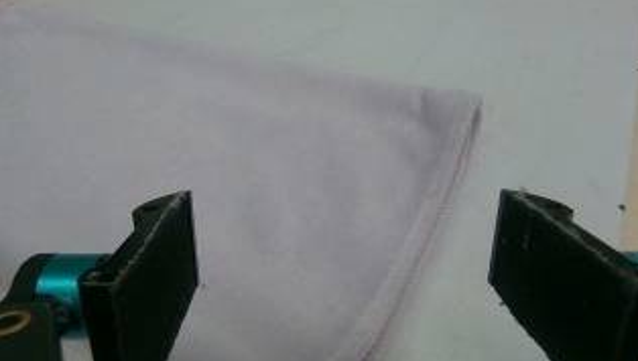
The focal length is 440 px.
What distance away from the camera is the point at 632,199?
0.223m

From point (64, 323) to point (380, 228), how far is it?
14.2 cm

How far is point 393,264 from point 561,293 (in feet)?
0.329

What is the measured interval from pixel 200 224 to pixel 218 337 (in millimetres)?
58

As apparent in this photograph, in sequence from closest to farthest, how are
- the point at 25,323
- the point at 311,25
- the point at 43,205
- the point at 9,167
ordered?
the point at 25,323
the point at 43,205
the point at 9,167
the point at 311,25

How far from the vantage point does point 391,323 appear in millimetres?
160

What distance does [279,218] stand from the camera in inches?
7.87

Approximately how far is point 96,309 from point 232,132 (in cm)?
18.9

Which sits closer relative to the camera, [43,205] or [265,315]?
[265,315]

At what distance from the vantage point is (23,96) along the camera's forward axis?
0.953 feet

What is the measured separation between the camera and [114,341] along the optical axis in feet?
0.213

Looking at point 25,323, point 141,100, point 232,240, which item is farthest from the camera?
point 141,100

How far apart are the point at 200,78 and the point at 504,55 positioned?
0.654 ft

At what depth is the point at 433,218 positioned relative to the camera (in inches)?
7.71

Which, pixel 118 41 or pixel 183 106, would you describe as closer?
pixel 183 106

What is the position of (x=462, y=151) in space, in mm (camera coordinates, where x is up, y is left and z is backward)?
(15, -72, -228)

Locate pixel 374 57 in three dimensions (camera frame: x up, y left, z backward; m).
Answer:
(0.082, -0.037, -0.300)

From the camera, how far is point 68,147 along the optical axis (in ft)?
0.807

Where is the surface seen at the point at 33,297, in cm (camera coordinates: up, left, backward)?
(-1.9, 4.8, -7.0)

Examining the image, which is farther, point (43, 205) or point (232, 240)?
point (43, 205)

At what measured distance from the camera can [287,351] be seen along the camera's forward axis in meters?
0.153

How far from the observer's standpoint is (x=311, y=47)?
316mm

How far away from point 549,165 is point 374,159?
83 mm
